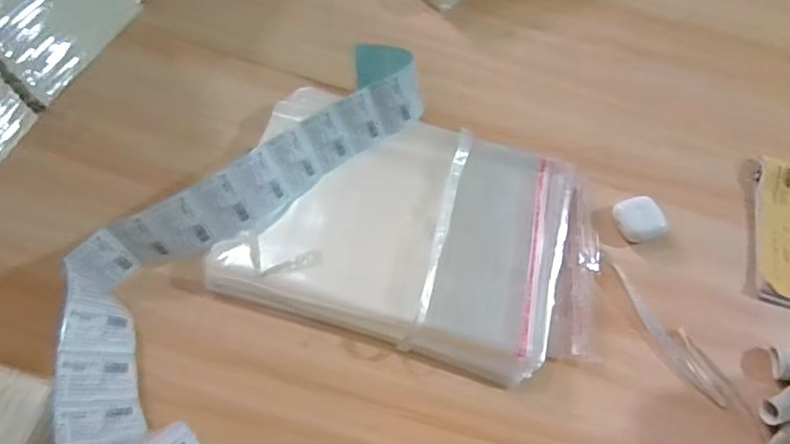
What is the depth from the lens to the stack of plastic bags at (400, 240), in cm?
55.5
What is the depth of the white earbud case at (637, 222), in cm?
58.4
